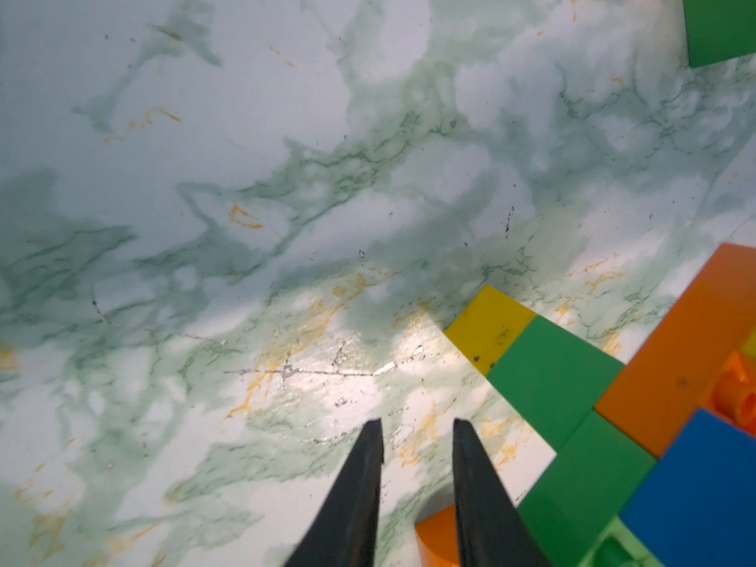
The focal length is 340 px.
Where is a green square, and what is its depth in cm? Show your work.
Position in the image: (553, 374)
Edges: (521, 414), (581, 339)
Apparent size = sqrt((581 - 521)**2 + (414 - 339)**2) = 96 px
Real size ~ 3.0 cm
Distance = focal length * real size / apparent size = 340 * 3.0 / 96 = 10.6 cm
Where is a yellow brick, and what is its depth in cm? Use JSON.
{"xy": [493, 322], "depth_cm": 14.5}
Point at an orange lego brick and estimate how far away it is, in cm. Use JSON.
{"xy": [683, 374], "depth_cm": 8.6}
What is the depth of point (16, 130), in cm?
10.2
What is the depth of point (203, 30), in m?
0.113
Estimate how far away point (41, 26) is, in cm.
9.9
